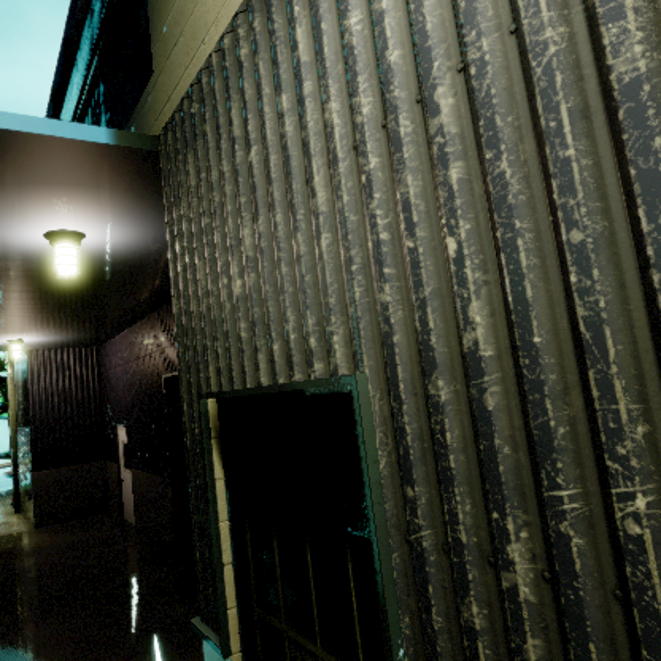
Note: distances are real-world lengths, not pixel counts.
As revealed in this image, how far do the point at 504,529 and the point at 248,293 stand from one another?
165 centimetres

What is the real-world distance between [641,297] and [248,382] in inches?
74.4

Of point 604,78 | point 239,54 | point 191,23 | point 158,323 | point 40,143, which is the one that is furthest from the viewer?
point 158,323

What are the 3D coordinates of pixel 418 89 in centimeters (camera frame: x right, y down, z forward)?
(27, -77, 164)

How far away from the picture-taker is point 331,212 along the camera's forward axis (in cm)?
203

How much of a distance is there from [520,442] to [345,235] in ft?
3.18

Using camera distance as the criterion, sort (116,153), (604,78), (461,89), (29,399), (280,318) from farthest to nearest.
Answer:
(29,399) > (116,153) > (280,318) > (461,89) > (604,78)

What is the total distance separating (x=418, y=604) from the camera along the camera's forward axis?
68.6 inches

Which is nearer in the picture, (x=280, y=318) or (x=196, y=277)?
(x=280, y=318)

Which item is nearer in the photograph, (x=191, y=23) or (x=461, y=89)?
(x=461, y=89)

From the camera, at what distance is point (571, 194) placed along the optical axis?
50.4 inches

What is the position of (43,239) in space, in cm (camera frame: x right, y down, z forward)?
(-310, -99, 516)

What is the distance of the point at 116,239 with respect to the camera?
5506mm

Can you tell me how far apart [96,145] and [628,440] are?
362 centimetres

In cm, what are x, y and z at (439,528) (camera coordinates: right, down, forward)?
(33, 62, 166)

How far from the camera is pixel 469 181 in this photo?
1.51 m

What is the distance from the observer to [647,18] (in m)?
1.14

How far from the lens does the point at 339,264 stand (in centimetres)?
201

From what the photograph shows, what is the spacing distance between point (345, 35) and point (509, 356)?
135 cm

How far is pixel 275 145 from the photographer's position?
92.7 inches

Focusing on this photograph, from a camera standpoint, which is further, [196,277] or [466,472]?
[196,277]

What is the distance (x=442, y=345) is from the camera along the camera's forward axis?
5.29 ft

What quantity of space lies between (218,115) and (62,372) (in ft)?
44.6
